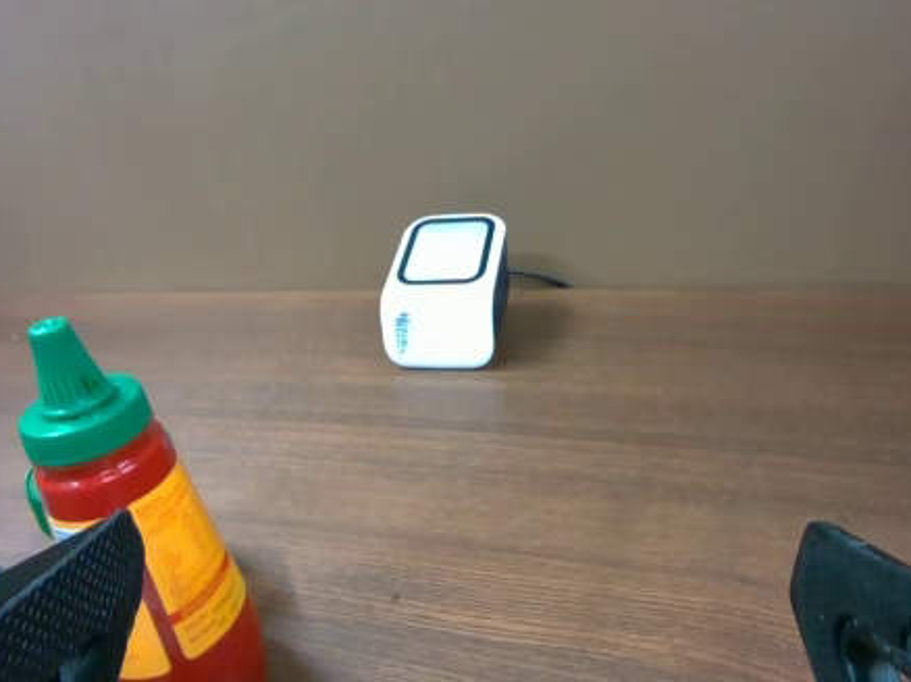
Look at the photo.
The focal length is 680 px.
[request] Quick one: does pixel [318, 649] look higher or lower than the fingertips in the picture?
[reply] Lower.
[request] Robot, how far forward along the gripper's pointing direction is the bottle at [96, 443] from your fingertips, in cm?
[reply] Roughly 10.5 cm.
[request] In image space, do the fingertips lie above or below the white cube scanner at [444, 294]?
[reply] Below.
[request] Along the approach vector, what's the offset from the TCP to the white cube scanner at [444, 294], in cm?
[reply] Roughly 39.6 cm.
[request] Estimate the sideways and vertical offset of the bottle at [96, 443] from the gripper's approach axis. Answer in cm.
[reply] 12.0 cm to the left; 5.9 cm down.
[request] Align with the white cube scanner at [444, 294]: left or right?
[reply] Left.
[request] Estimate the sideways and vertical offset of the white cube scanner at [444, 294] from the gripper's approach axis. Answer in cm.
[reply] 2.1 cm to the left; 13.3 cm down.
